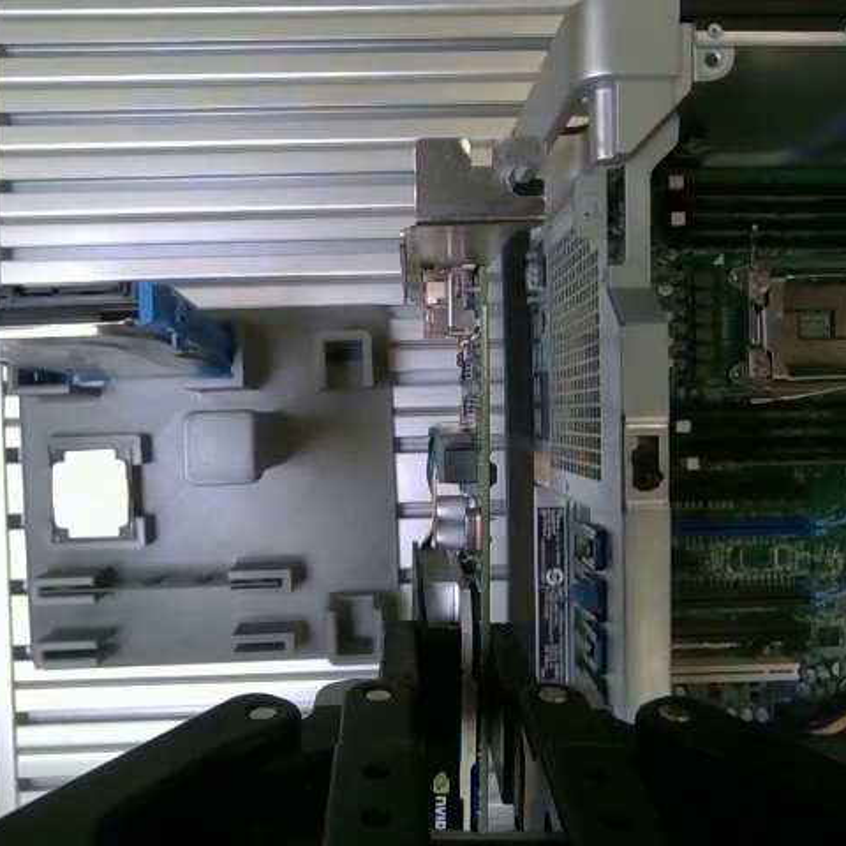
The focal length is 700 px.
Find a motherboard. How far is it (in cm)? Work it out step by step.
Location: (809, 282)
Edges: (808, 168), (808, 723)
Apparent span = 723 - 168 = 555 px
Actual span ≈ 31.6 cm
Depth = focal length * actual span / apparent span = 700 * 31.6 / 555 = 39.9 cm
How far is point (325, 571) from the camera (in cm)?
41.2
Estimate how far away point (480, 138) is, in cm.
41.2
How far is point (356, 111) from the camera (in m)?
0.412
